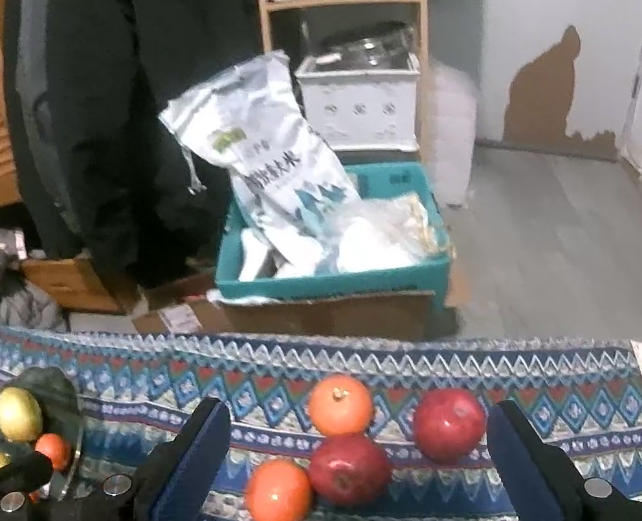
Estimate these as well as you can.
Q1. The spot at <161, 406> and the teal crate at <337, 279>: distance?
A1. ~292 millimeters

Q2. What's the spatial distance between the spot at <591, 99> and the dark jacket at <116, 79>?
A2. Just about 1658 millimeters.

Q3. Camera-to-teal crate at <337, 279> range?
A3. Roughly 563 millimeters from the viewpoint.

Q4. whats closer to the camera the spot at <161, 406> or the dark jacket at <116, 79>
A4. The spot at <161, 406>, it seems.

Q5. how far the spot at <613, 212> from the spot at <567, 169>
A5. Just about 307 millimeters.

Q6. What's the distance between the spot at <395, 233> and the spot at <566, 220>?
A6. Roughly 897 millimeters in a straight line.

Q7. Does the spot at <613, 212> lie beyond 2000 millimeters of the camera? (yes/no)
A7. no

